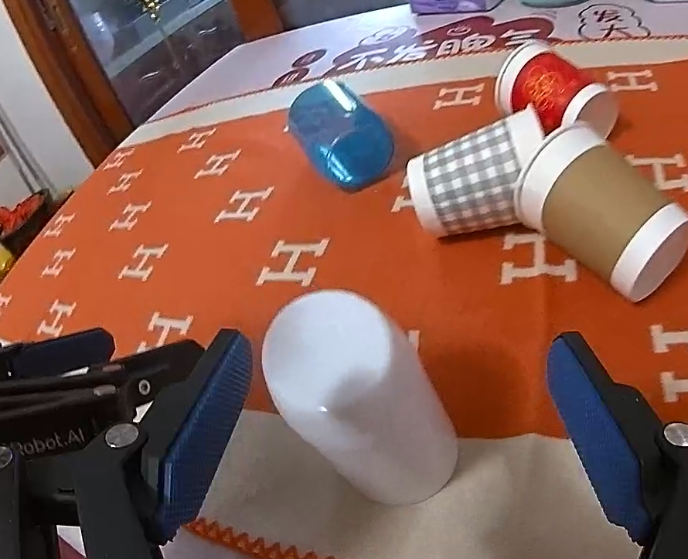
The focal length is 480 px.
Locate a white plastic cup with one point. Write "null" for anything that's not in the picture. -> (x=355, y=395)
